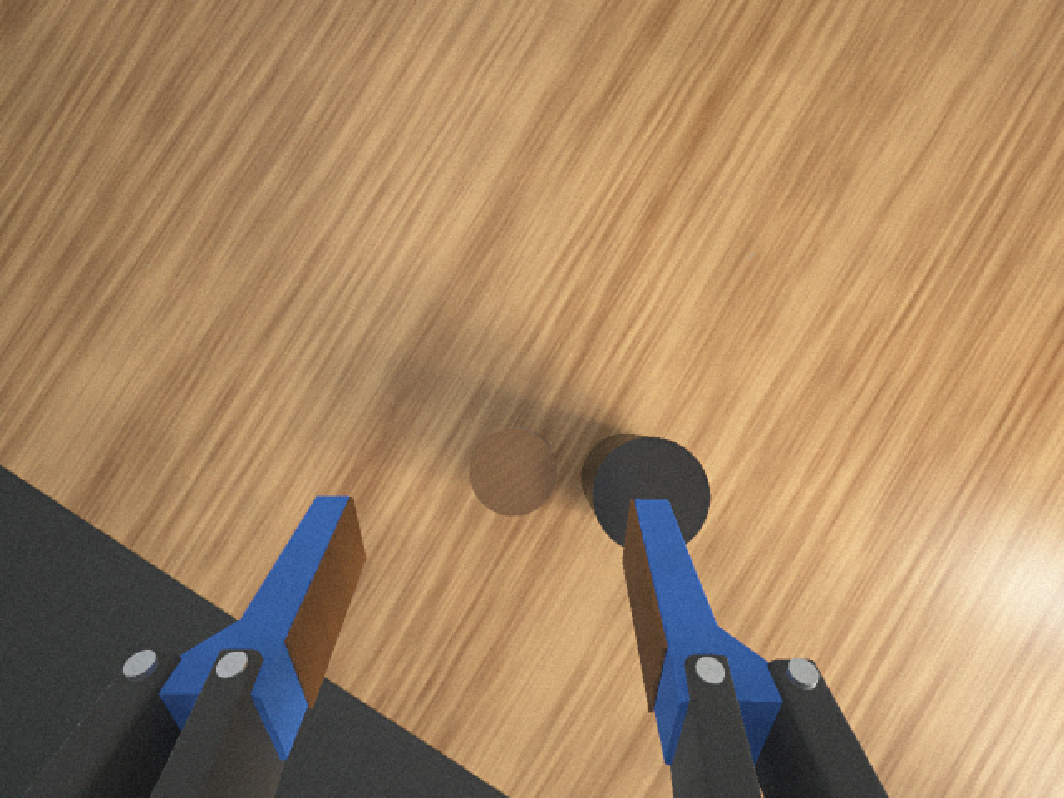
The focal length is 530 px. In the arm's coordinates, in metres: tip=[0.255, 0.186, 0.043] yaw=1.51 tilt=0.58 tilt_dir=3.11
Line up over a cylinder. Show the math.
Cylinder: at (514, 471)
Where the gripper would land: (515, 482)
Offset right in the image ≈ -0.001 m
Offset up in the image ≈ 0.005 m
Image right, in the arm's axes = (cos(yaw), sin(yaw)) = (cos(1.51), sin(1.51)) = (0.061, 0.998)
Image up, in the arm's axes = (-sin(yaw), cos(yaw)) = (-0.998, 0.061)
Move = offset right × image right + offset up × image up = -0.001 × (0.061, 0.998) + 0.005 × (-0.998, 0.061) = (-0.005, -0.001) m
Goal = tip + move = (0.255, 0.186) + (-0.005, -0.001) = (0.250, 0.185) m
Length of the move = √((-0.005)² + (-0.001)²) = 0.005 m
Lined up before moving (within 0.02 m)? 0.005 < 0.02, so yes
